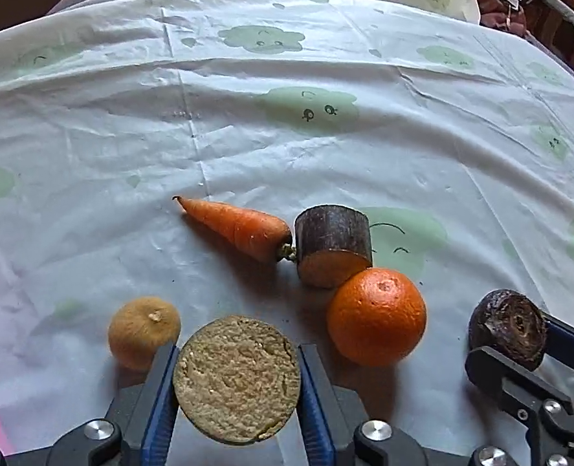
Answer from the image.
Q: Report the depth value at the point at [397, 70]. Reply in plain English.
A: The point at [397, 70] is at a depth of 29.6cm.
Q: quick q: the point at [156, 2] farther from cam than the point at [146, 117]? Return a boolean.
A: true
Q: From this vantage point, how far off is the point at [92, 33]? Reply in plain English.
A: The point at [92, 33] lies at roughly 24.8cm from the camera.
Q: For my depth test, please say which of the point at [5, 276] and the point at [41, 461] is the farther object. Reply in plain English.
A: Of the point at [5, 276] and the point at [41, 461], the one sitting further away is the point at [5, 276].
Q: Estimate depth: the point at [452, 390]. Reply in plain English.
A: The distance between the lens and the point at [452, 390] is 15.9cm.
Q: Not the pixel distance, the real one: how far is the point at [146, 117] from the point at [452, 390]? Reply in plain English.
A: Measured in 3D, the distance from the point at [146, 117] to the point at [452, 390] is 21.5cm.
